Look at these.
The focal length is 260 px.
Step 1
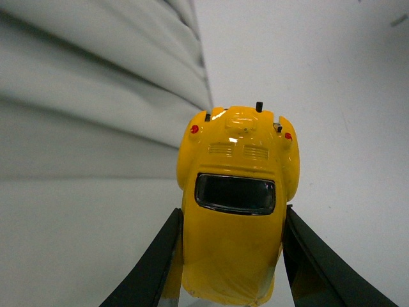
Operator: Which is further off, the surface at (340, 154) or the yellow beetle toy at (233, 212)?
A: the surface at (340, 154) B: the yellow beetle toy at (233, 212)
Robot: A
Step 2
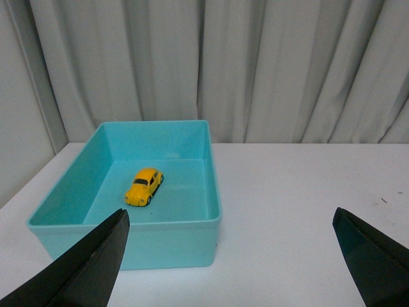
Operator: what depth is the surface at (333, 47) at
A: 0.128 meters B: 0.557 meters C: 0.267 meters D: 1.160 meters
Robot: B
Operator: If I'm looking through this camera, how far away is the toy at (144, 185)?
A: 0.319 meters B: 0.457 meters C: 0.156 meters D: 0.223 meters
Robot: B
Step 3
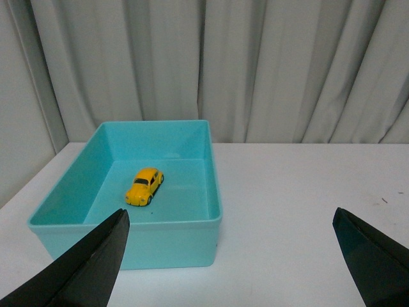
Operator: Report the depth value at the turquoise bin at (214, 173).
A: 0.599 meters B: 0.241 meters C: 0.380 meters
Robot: C
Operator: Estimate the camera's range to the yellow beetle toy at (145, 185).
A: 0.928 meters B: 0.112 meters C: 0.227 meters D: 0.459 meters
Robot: D
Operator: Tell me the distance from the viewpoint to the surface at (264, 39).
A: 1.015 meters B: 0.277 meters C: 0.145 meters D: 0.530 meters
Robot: D
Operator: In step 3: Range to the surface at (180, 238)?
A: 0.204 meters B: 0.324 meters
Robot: B
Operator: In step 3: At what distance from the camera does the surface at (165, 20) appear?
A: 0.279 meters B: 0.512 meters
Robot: B
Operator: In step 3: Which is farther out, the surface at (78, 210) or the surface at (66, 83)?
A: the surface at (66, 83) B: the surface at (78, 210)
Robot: A
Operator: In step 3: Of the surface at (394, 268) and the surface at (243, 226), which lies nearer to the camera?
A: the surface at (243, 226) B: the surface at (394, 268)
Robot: B
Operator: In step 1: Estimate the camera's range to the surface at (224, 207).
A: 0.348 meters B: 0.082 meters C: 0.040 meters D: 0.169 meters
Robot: B
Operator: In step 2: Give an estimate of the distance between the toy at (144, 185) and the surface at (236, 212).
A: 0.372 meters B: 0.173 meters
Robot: B
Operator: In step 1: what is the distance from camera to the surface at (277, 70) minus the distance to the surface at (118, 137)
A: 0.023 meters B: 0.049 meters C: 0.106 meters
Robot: C
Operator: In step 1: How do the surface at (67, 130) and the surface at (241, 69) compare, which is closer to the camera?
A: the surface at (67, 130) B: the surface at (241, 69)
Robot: A
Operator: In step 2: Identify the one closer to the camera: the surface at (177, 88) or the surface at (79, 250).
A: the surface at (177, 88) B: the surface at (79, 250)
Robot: B
